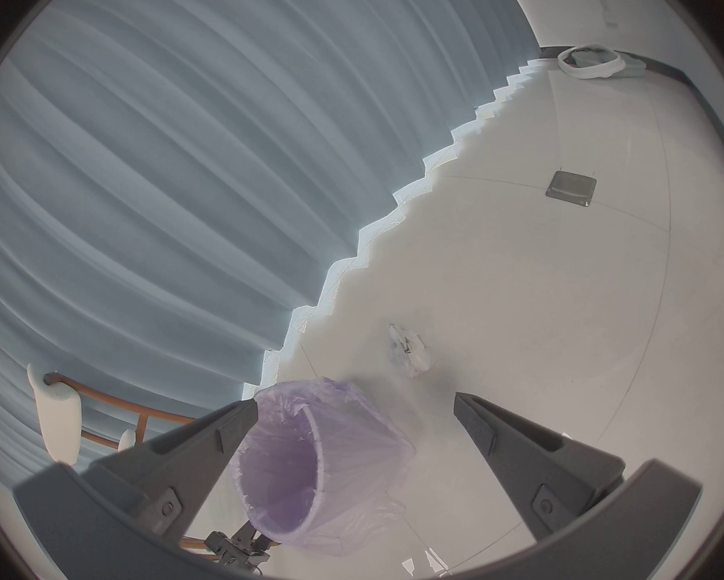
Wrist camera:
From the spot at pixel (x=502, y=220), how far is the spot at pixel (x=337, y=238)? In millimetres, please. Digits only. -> 473
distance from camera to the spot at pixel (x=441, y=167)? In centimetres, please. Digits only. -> 70.5
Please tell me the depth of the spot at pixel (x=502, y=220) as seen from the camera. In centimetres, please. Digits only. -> 46.8
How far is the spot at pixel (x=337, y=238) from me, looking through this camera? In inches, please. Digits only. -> 26.3
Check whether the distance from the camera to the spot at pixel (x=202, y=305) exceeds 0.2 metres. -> yes
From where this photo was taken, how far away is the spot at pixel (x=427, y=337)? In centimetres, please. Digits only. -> 45.2
